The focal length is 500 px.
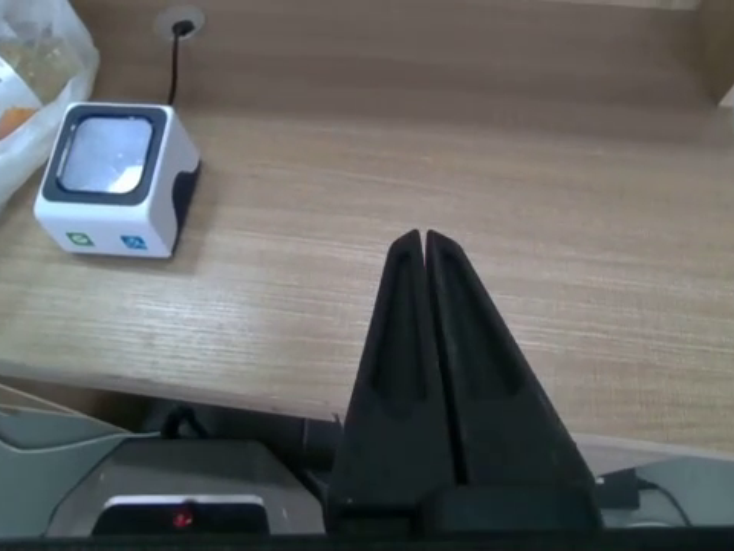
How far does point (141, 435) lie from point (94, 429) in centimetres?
11.3

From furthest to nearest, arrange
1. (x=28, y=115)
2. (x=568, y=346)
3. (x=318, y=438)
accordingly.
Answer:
1. (x=318, y=438)
2. (x=28, y=115)
3. (x=568, y=346)

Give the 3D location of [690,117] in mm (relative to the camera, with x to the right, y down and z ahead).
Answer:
(325, -159, 488)

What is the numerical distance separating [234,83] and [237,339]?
0.922ft

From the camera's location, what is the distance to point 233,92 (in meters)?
0.514

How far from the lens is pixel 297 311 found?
40.5cm

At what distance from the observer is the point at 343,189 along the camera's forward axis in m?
0.456

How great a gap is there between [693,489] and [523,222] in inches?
36.71

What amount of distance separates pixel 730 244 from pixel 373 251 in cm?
31.2

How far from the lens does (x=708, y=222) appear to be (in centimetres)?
43.5

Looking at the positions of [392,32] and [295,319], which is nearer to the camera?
[295,319]

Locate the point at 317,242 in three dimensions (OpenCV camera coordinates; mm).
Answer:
(-42, -29, 433)

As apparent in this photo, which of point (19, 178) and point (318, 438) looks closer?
point (19, 178)

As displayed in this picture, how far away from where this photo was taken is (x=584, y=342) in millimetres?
388

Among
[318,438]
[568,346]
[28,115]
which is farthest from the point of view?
[318,438]

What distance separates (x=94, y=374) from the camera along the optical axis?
38.8 cm

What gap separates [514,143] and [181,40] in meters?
0.379

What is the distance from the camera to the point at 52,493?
1020 millimetres

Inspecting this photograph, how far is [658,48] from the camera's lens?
0.530 metres

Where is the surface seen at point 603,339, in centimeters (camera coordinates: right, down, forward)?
(18.8, 5.0, 38.9)

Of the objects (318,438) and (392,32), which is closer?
(392,32)

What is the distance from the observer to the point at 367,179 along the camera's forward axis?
0.461 meters

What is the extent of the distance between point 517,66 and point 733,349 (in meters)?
0.339
